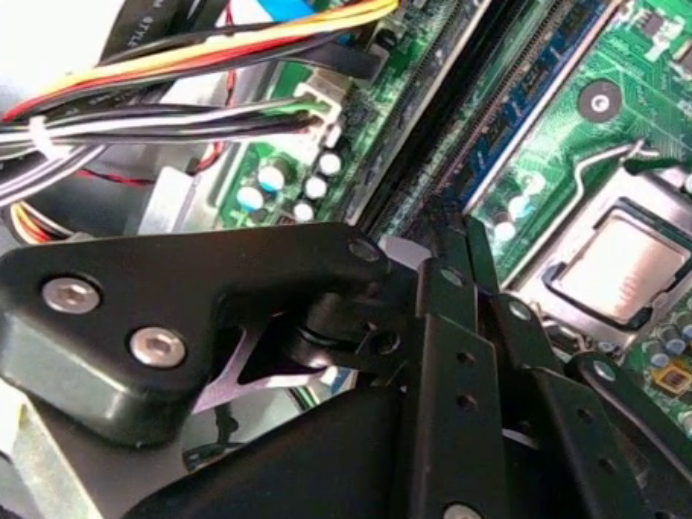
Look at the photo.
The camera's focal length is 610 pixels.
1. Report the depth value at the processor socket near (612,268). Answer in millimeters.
The processor socket near (612,268) lies at roughly 189 millimeters from the camera.
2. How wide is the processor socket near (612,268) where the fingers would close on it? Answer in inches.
A grasp on the processor socket near (612,268) requires a jaw opening of about 2.2 inches.
